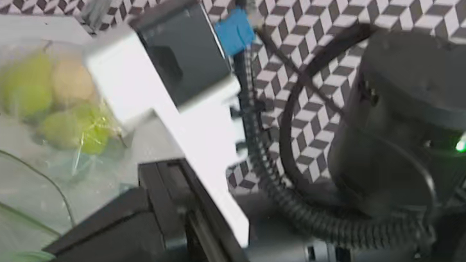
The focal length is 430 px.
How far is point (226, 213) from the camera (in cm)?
17.5
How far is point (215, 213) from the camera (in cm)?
17.6
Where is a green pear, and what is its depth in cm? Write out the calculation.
Location: (24, 79)
Edges: (16, 62), (40, 114)
Apparent size = √((40 - 16)² + (114 - 62)²) = 57 px
Actual size ≈ 8.0 cm
Distance from the camera = focal length × actual size / apparent size = 430 × 8.0 / 57 = 60.4 cm
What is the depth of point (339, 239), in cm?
18.6
